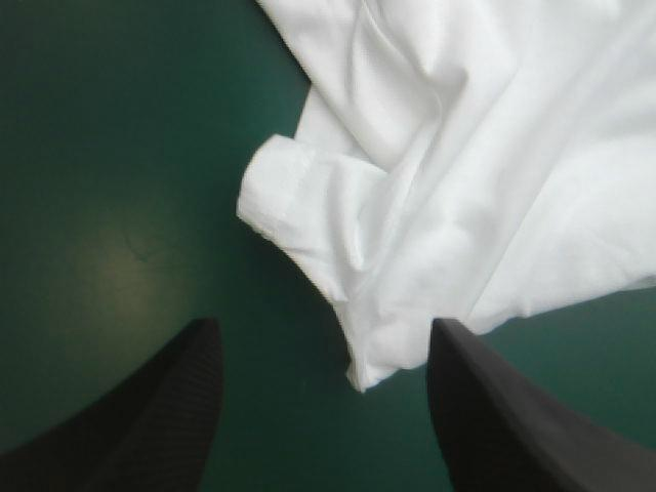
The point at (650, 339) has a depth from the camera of 252 millimetres.
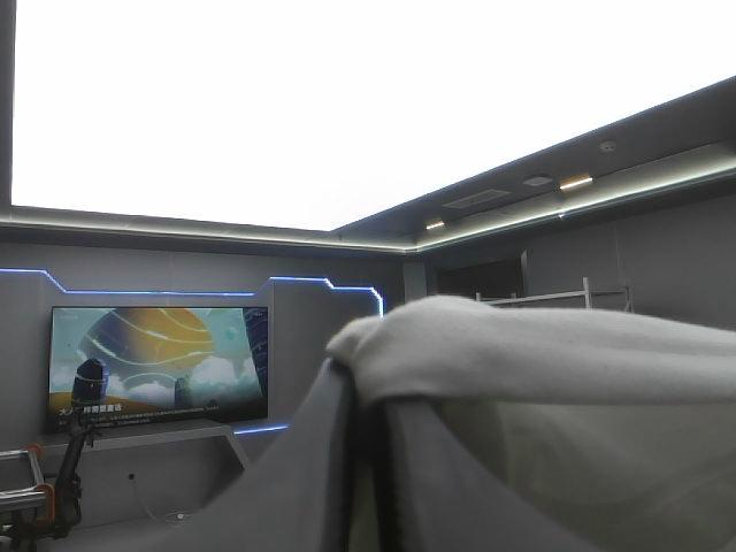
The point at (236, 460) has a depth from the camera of 4984 millimetres.
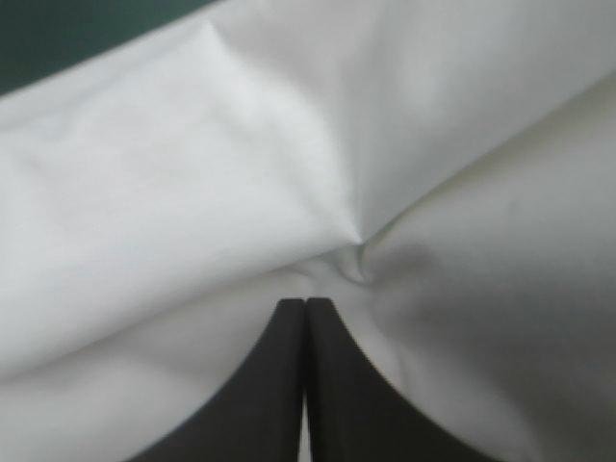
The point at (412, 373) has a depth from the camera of 167 millimetres.
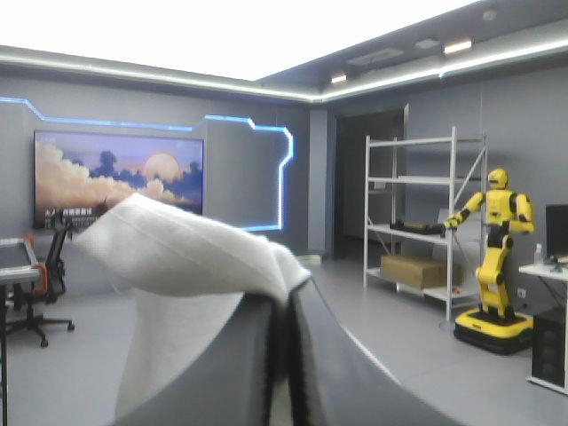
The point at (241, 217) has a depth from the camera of 5718 millimetres.
